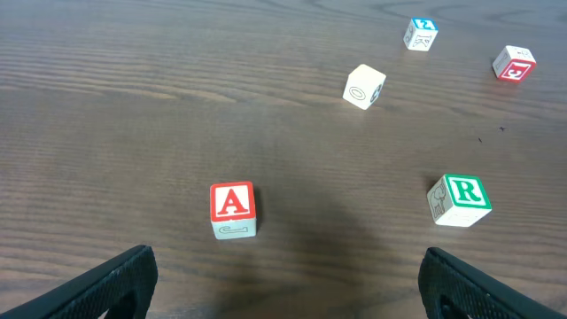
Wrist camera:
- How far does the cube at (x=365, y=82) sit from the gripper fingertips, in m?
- approx. 0.239 m
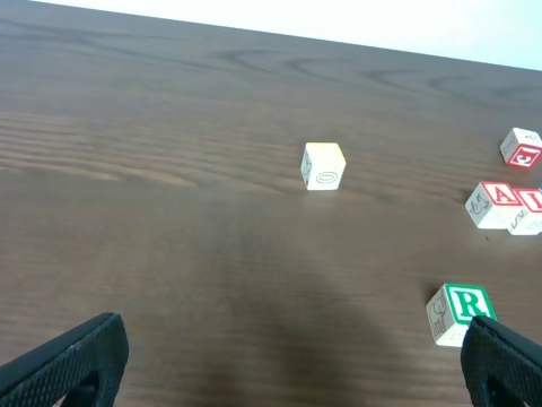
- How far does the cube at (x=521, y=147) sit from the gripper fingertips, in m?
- approx. 0.394 m
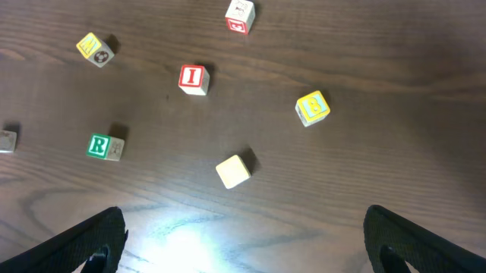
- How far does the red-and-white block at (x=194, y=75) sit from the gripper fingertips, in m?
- approx. 0.253 m
